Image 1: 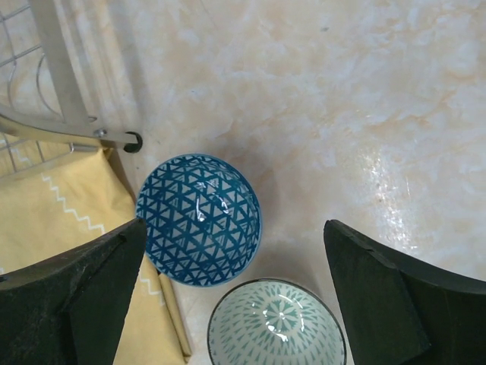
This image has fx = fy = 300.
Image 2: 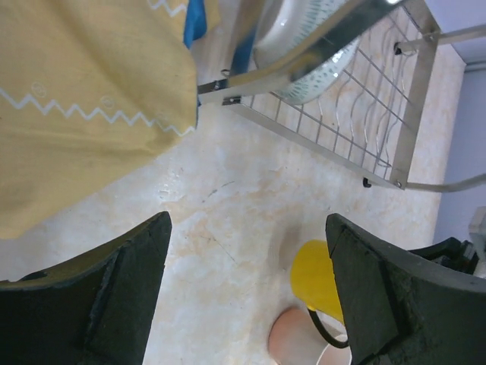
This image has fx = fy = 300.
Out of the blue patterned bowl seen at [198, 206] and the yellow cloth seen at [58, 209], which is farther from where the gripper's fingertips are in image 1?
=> The yellow cloth
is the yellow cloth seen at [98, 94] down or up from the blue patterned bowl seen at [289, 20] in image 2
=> Down
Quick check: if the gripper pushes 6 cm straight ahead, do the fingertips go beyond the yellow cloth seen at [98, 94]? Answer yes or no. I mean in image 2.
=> No
